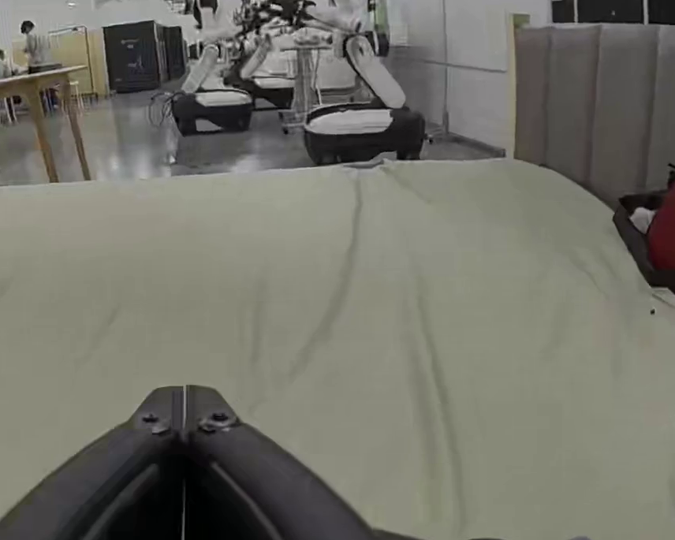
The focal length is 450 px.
[INFO] pixel (456, 506) observed depth: 0.3 meters
[INFO] camera-to-pixel (233, 18) distance: 3.4 meters
[INFO] distance from camera to pixel (376, 60): 2.4 meters
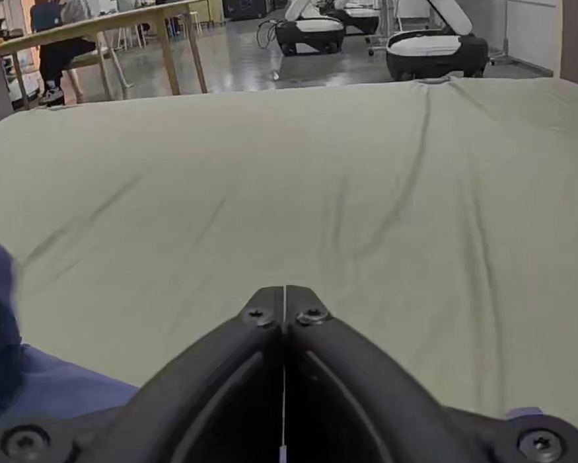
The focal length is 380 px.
[INFO] pixel (510, 346) observed depth: 0.3 meters
[INFO] camera-to-pixel (424, 237) distance: 0.4 meters
[INFO] distance from camera to pixel (43, 245): 0.5 meters
